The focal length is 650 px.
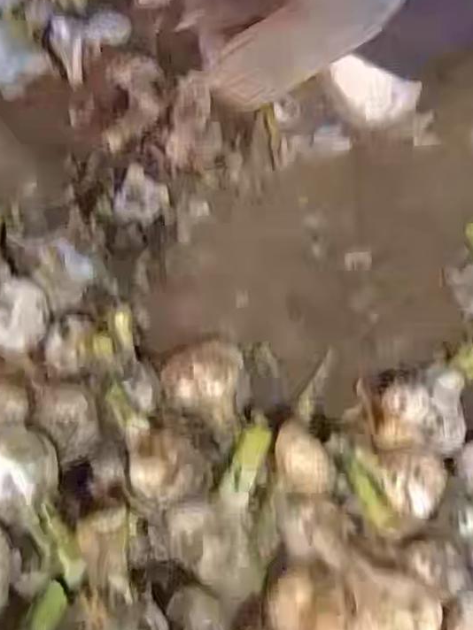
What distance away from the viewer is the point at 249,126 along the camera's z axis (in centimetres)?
55.8

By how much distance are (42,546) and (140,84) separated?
0.37 m

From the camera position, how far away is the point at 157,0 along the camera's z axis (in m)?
0.56

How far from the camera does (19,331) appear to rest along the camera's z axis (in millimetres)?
486

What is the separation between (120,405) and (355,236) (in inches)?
9.68

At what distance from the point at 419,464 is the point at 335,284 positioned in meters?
0.16

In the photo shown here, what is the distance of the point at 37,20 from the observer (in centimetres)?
54.6

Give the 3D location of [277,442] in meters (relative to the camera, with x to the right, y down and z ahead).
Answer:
(0.029, 0.089, 0.494)

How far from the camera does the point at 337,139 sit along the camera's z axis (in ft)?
1.85

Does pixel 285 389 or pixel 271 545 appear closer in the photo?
pixel 271 545

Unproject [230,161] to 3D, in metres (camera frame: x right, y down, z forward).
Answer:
(-0.005, -0.136, 0.558)

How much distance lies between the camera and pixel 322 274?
1.853 feet

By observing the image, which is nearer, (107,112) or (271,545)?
(271,545)

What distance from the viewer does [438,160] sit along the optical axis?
58.4 centimetres

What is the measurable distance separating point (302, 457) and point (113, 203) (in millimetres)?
256

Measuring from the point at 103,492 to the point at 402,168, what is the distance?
1.201ft

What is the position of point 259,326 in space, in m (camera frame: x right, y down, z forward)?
(0.019, 0.007, 0.559)

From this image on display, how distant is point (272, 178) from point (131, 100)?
144mm

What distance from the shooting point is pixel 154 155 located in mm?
553

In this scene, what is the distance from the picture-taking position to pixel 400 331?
1.838 ft

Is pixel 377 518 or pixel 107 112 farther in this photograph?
pixel 107 112
